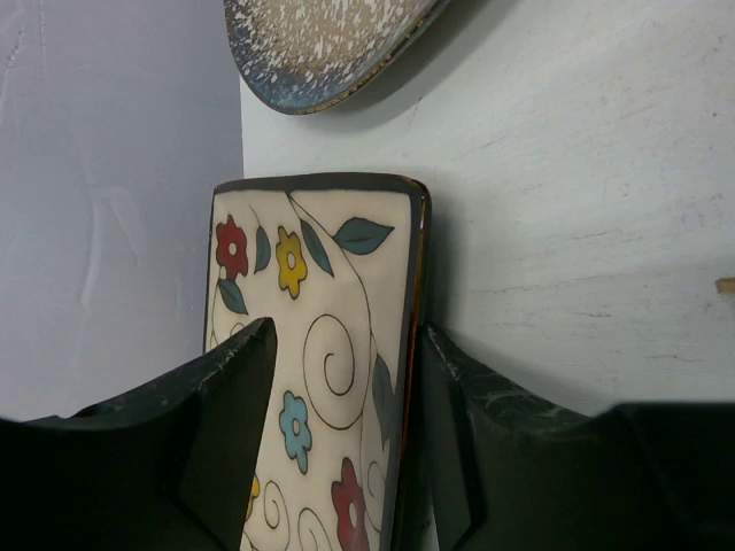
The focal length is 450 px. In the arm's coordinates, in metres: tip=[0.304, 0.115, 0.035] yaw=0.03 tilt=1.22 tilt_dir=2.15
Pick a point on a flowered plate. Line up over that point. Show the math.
Flowered plate: pixel (317, 253)
Spot straight below the gripper: (346, 330)
Gap right in the picture ≈ -0.014 m
Gap up in the picture ≈ 0.026 m
Picture right, in the arm's axes = (cos(yaw), sin(yaw)) = (cos(0.03), sin(0.03)) = (1.000, 0.030)
Picture up, in the arm's axes = (-sin(yaw), cos(yaw)) = (-0.030, 1.000)
Move = gap right · picture right + gap up · picture up = -0.014 · (1.000, 0.030) + 0.026 · (-0.030, 1.000) = (-0.015, 0.026) m
New position = tip + move = (0.304, 0.115) + (-0.015, 0.026) = (0.289, 0.141) m
Length of the move = √((-0.015)² + 0.026²) = 0.030 m
Lined up before the move (within 0.02 m)? 0.030 ≥ 0.02, so no
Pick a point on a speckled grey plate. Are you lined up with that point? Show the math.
Speckled grey plate: pixel (304, 54)
Spot straight below the gripper: (346, 330)
Gap right in the picture ≈ -0.051 m
Gap up in the picture ≈ 0.121 m
Picture right, in the arm's axes = (cos(yaw), sin(yaw)) = (cos(0.03), sin(0.03)) = (1.000, 0.030)
Picture up, in the arm's axes = (-sin(yaw), cos(yaw)) = (-0.030, 1.000)
Move = gap right · picture right + gap up · picture up = -0.051 · (1.000, 0.030) + 0.121 · (-0.030, 1.000) = (-0.055, 0.119) m
New position = tip + move = (0.304, 0.115) + (-0.055, 0.119) = (0.249, 0.234) m
Length of the move = √((-0.055)² + 0.119²) = 0.131 m
Lined up (within 0.02 m)? 0.131 ≥ 0.02, so no
